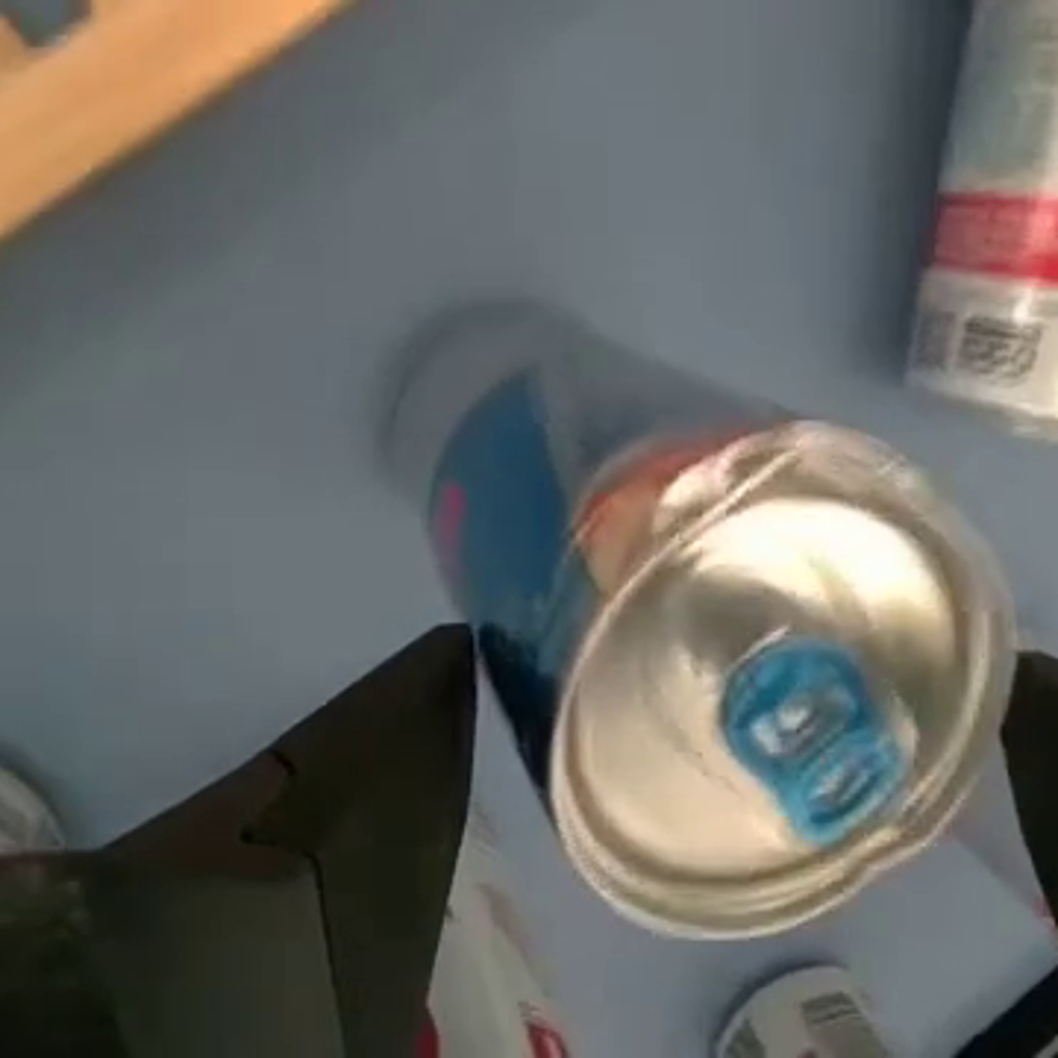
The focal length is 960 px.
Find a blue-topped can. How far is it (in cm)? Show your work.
Pixel: (730, 592)
Endpoints: (491, 679), (926, 485)
Span in pixels = sqrt((926 - 491)^2 + (679 - 485)^2) = 476 px
Actual span ≈ 4.9 cm
Distance from the camera = focal length * actual span / span in pixels = 960 * 4.9 / 476 = 9.9 cm
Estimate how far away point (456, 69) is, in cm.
18.1
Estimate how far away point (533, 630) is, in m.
0.094
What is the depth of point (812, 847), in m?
0.100
